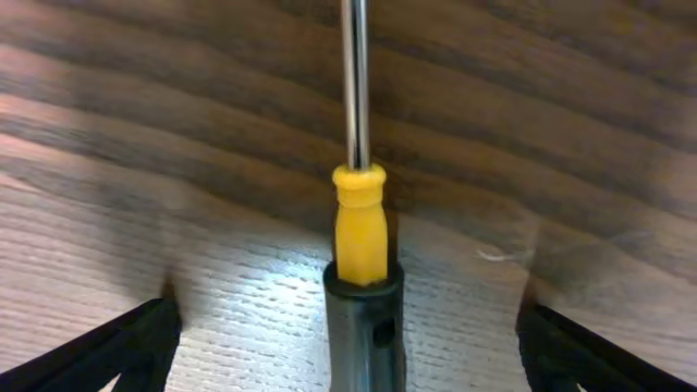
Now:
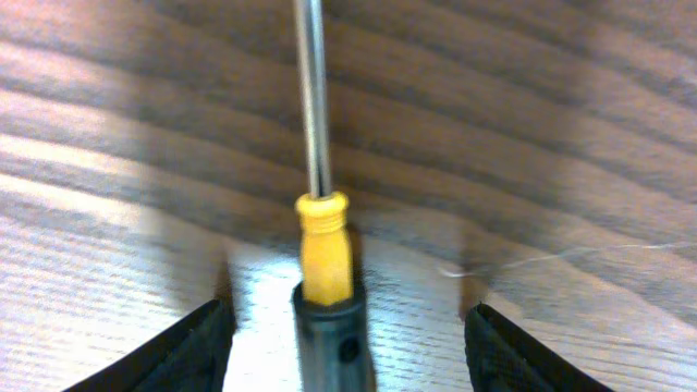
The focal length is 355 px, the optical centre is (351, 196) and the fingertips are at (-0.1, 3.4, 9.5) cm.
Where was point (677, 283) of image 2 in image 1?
out of view
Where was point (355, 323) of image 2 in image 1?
[391, 305]
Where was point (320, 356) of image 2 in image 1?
[353, 337]
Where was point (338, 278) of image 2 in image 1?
[374, 256]
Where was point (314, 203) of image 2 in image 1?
[350, 174]
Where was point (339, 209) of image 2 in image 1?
[377, 183]
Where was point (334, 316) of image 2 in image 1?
[370, 296]
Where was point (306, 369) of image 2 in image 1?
[334, 352]
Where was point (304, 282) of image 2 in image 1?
[338, 259]
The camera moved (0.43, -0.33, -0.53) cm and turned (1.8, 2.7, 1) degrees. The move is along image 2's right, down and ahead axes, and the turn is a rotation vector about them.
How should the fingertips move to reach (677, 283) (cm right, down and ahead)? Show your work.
In image 1: out of view, so can't triangulate
Estimated depth ≈ 9.9 cm
Right of the camera = (x - centre x) · depth / focal length = (677 - 351) · 9.9 / 355 = 9.1 cm
Down from the camera = (y - centre y) · depth / focal length = (283 - 196) · 9.9 / 355 = 2.4 cm
Offset = (right, down, depth) - fingertips = (9.1, 2.4, 9.9) - (-0.1, 3.4, 9.5) = (9.2, -1.0, 0.4) cm
Is that point where the fingertips would close? no
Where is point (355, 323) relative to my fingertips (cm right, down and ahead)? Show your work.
In image 1: (391, 305)
Lens distortion: small
Without the rotation = (391, 305) rotated by (-1.8, -2.7, -1) degrees = (376, 316)
Parallax in x = 376 - 355 = 21 px
Pixels from centre = 376 - 351 = 25 px
Depth = (focal length · move right - pixels from centre · move ahead) / parallax = (355 · 0.43 - 25 · (-0.53)) / 21 = (152.65 - (-13.25)) / 21 = 165.9 / 21 = 7.9 cm
Right of the camera = (x - centre x) · depth / focal length = (355 - 351) · 7.9 / 355 = 0.1 cm
Down from the camera = (y - centre y) · depth / focal length = (323 - 196) · 7.9 / 355 = 2.8 cm
Offset = (right, down, depth) - fingertips = (0.1, 2.8, 7.9) - (-0.1, 3.4, 9.5) = (0.2, -0.6, -1.6) cm
Is that point where the fingertips would close? maybe
